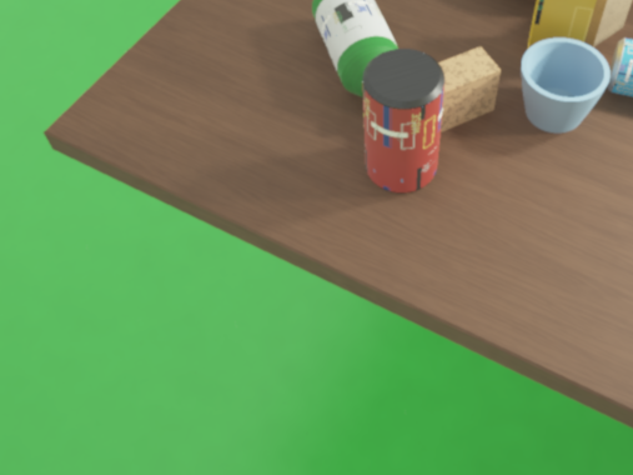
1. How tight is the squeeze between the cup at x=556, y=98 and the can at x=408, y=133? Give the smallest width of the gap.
~4 inches
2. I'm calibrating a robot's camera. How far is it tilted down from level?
~58 degrees
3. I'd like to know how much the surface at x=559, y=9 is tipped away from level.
~90 degrees
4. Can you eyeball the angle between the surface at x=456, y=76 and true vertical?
~90 degrees
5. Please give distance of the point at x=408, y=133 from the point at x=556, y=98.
~6 inches
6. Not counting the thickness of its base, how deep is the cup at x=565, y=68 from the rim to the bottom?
~2 inches
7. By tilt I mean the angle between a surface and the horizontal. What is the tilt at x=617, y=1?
~90 degrees
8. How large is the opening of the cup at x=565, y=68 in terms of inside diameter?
~3 inches
